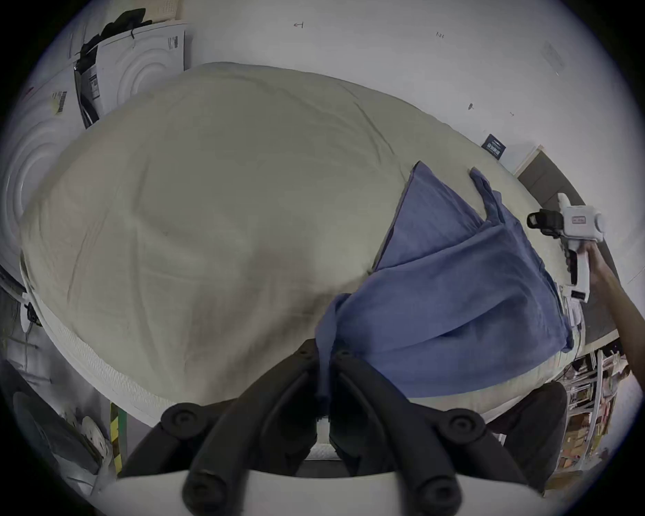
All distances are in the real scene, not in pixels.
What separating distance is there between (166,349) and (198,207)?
0.12 metres

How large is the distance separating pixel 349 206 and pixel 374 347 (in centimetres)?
13.7

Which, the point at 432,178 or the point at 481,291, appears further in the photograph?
the point at 432,178

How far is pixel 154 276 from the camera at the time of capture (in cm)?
11.9

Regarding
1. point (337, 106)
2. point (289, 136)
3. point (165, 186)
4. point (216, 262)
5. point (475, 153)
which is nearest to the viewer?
point (216, 262)

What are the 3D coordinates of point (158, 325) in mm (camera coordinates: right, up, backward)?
(-121, -49, -105)

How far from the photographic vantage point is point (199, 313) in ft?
0.39

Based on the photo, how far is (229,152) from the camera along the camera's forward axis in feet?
0.66

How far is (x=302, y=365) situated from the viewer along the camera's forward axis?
3.09 inches

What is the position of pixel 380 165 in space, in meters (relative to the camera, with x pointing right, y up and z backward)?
(0.084, 0.133, -0.254)

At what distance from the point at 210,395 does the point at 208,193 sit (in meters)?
0.18

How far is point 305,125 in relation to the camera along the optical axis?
268mm

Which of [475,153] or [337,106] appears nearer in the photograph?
[337,106]

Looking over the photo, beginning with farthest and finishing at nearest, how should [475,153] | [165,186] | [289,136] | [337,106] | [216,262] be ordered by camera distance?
[475,153] > [337,106] > [289,136] > [165,186] > [216,262]

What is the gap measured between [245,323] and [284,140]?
233 mm

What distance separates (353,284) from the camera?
0.16m

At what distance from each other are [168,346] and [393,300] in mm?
180

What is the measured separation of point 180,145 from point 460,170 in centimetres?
56.0

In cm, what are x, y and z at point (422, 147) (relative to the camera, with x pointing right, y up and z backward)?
(22.4, 25.0, -35.7)

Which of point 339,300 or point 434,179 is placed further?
point 434,179

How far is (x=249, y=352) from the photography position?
117mm

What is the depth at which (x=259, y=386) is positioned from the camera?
6.3 centimetres

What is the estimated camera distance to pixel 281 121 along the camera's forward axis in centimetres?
26.2
